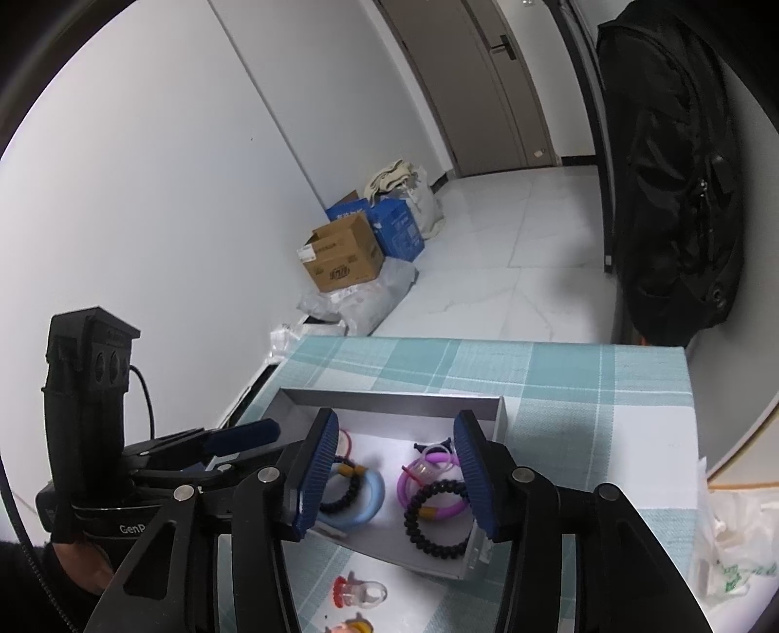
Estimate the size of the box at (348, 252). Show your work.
Physical span ≈ 29.0 cm
Opposite edges: (308, 271), (376, 239)
Span in the image = √((376 - 308)² + (271 - 239)²) = 75 px
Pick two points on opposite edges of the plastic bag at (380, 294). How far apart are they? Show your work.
Physical span ≈ 39.8 cm
Opposite edges: (322, 320), (415, 279)
Span in the image = √((415 - 322)² + (320 - 279)²) = 102 px
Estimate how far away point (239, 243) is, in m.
0.95
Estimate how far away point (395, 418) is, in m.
0.20
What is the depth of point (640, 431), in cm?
14.4
